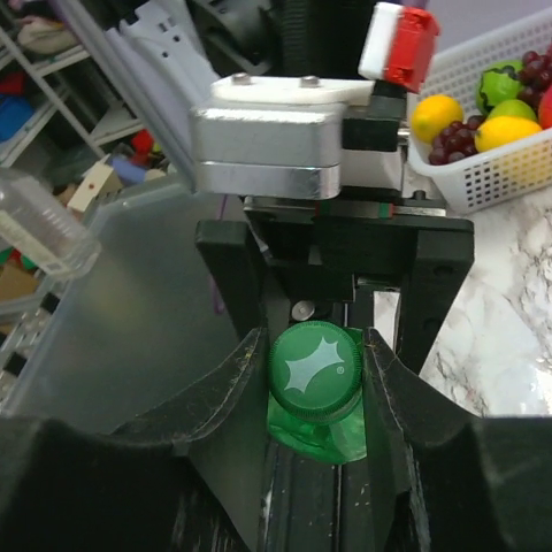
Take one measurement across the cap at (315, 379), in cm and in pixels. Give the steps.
Actual size ≈ 2.8 cm
Endpoints: (315, 321), (315, 421)
Size in the image = 421 − 321 = 100 px
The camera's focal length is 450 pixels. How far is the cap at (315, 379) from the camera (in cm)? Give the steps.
Distance from the camera = focal length × actual size / size in the image = 450 × 2.8 / 100 = 12.6 cm
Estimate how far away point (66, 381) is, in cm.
62.2
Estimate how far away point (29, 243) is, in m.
0.709
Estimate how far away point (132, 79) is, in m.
0.681
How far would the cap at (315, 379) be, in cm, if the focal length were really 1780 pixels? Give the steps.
Distance from the camera = focal length × actual size / size in the image = 1780 × 2.8 / 100 = 49.8 cm
